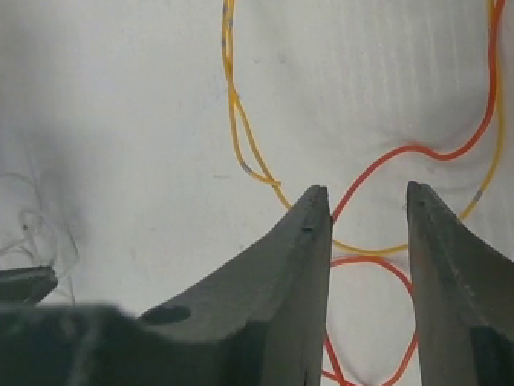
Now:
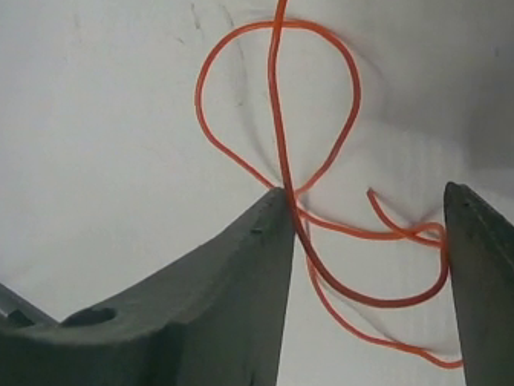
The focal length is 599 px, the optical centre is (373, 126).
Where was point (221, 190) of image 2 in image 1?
out of view
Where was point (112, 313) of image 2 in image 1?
on the gripper
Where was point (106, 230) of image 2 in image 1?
out of view
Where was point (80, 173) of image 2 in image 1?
hidden
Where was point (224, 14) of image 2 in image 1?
hidden
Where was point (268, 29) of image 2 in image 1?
hidden
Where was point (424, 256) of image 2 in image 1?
out of view
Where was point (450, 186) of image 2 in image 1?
on the gripper
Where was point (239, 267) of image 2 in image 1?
on the gripper
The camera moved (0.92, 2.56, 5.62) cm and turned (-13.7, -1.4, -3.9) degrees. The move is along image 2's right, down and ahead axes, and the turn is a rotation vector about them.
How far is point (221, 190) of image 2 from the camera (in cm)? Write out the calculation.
Match in image 1: out of view, so can't triangulate
Estimated depth ≈ 23.0 cm
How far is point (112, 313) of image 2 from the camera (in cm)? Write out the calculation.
Match in image 1: it moves with the camera, so can't triangulate
Estimated depth ≈ 7.4 cm
